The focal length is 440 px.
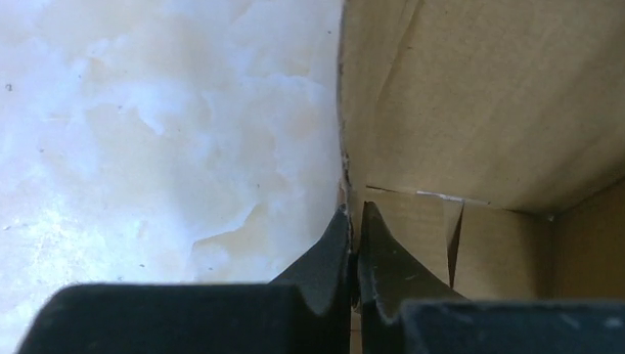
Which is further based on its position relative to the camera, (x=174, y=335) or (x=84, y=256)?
(x=84, y=256)

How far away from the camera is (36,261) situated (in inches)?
6.26

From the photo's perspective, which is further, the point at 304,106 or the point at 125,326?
the point at 304,106

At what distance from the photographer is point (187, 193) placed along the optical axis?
0.531ft

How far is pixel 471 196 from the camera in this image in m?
0.169

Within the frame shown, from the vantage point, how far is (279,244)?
0.167 meters

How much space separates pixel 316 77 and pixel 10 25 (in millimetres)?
101

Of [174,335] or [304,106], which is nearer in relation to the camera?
[174,335]

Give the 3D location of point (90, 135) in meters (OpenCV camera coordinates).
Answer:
(-0.075, -0.014, 0.157)

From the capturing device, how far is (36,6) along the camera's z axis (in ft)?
0.498

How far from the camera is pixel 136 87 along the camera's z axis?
0.515ft

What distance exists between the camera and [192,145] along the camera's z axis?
161mm

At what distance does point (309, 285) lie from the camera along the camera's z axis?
83 millimetres

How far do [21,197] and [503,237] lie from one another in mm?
174

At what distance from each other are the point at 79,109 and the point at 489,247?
0.157 metres

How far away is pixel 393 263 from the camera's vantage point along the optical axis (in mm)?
94

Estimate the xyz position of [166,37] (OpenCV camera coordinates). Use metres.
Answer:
(-0.050, -0.048, 0.156)

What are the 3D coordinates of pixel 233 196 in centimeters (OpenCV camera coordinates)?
(-2.8, 0.7, 16.4)

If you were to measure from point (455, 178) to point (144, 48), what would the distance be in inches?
4.74
